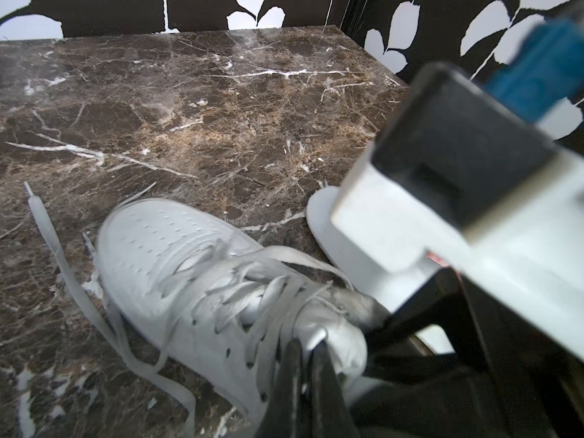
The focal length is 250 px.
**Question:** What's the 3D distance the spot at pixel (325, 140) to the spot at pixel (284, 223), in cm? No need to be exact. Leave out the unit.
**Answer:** 16

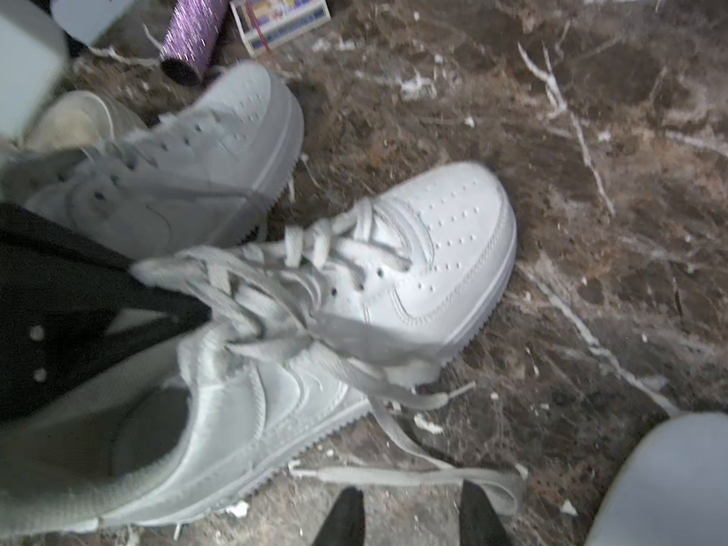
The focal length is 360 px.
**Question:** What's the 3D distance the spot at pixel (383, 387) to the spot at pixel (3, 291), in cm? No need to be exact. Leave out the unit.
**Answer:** 14

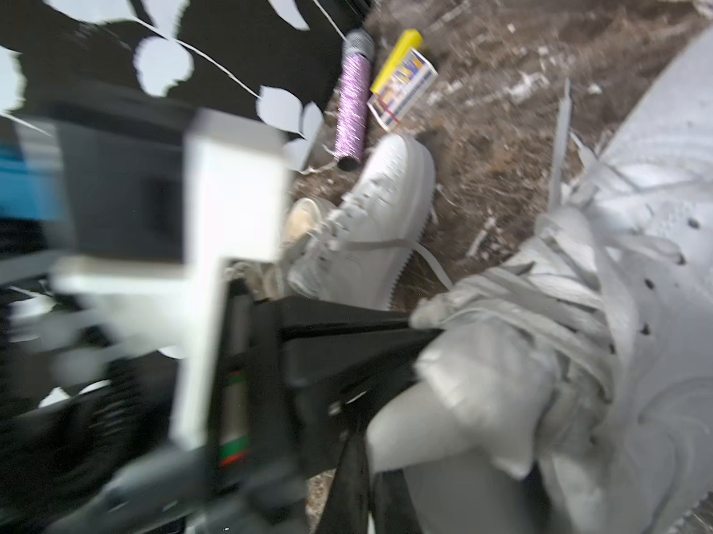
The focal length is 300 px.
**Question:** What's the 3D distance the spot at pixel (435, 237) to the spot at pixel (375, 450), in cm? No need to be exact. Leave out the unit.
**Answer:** 24

